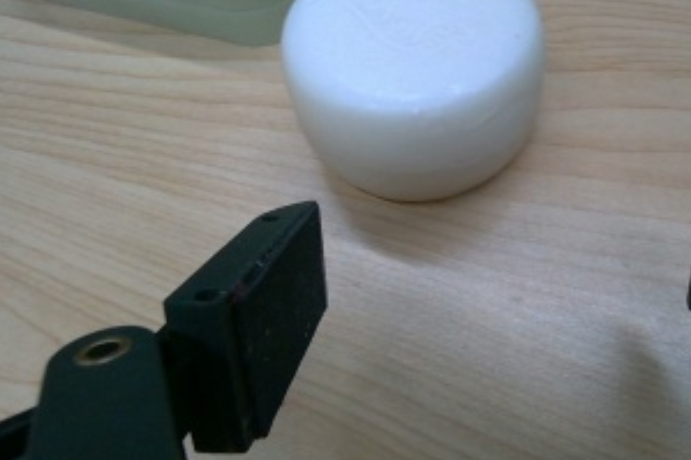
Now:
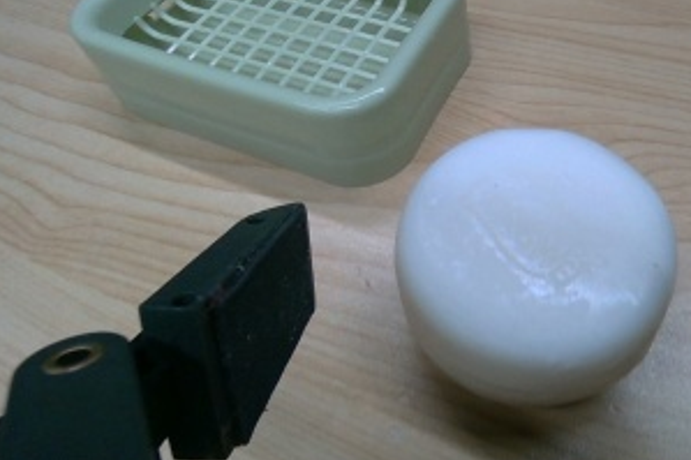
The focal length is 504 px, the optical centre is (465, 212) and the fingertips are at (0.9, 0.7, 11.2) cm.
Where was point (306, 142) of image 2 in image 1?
out of view
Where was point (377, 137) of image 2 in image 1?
out of view
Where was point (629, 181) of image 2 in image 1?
out of view
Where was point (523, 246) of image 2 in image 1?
[394, 31]
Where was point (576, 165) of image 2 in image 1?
out of view
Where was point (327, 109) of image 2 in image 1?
out of view
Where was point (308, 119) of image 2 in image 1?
out of view
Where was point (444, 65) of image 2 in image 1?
out of view
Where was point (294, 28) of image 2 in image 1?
out of view
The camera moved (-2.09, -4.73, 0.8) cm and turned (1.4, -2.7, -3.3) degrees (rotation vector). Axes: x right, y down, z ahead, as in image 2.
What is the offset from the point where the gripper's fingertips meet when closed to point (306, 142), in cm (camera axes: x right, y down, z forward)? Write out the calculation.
Match in image 1: out of view, so can't triangulate
Estimated depth ≈ 15.3 cm
Right of the camera = (x − centre x) × depth / focal length = (306 − 465) × 15.3 / 504 = -4.8 cm
Down from the camera = (y − centre y) × depth / focal length = (142 − 212) × 15.3 / 504 = -2.1 cm
From the fingertips = (right, down, depth) − fingertips = (-4.8, -2.1, 15.3) − (0.9, 0.7, 11.2) = (-5.7, -2.8, 4.1) cm
Would closing now pinch that exact spot? no
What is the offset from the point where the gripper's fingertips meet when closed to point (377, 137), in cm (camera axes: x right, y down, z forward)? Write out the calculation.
Match in image 1: out of view, so can't triangulate
Estimated depth ≈ 15.1 cm
Right of the camera = (x − centre x) × depth / focal length = (377 − 465) × 15.1 / 504 = -2.6 cm
Down from the camera = (y − centre y) × depth / focal length = (137 − 212) × 15.1 / 504 = -2.2 cm
From the fingertips = (right, down, depth) − fingertips = (-2.6, -2.2, 15.1) − (0.9, 0.7, 11.2) = (-3.5, -2.9, 3.9) cm
Would closing now pinch that exact spot? no
